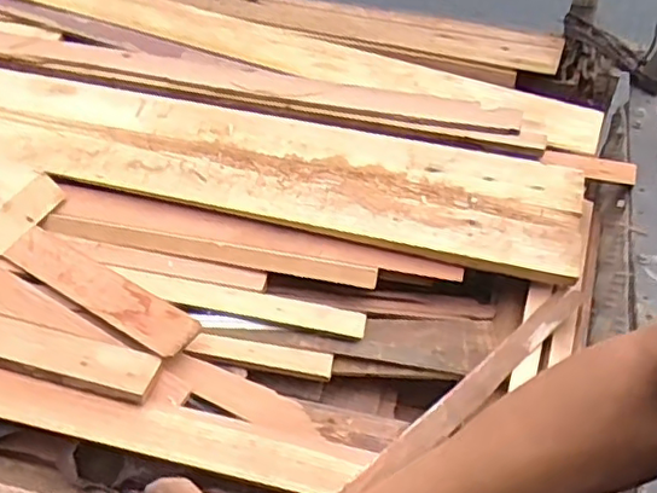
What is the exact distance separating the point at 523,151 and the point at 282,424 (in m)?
0.40

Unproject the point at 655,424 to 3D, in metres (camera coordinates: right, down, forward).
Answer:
(0.172, 0.094, 0.372)

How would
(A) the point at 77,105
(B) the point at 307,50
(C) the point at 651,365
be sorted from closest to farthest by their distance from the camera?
(C) the point at 651,365
(A) the point at 77,105
(B) the point at 307,50

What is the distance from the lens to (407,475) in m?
0.41

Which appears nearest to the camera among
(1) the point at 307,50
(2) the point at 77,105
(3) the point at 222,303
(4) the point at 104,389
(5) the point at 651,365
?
(5) the point at 651,365

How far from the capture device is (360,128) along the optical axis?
0.79m

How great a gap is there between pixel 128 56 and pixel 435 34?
403 millimetres

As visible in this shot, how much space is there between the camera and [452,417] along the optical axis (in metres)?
0.63

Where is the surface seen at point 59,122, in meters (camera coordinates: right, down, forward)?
(-0.314, -0.145, 0.823)

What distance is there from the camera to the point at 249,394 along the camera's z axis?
25.05 inches

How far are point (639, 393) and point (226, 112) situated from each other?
57.3 centimetres

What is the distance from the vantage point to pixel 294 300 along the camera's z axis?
0.70 m

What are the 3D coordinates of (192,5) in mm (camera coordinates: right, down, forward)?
(-191, -339, 992)

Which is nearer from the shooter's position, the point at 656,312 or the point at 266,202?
the point at 656,312

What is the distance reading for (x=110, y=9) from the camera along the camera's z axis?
98.9 centimetres

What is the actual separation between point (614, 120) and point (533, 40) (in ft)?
0.47

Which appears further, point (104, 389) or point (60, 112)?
point (60, 112)

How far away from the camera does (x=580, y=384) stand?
0.38 meters

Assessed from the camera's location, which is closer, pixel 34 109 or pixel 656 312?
pixel 656 312

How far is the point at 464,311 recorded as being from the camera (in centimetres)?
73.3

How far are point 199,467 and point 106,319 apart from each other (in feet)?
0.55

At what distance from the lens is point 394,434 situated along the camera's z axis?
0.64m

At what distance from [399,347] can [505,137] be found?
273 millimetres
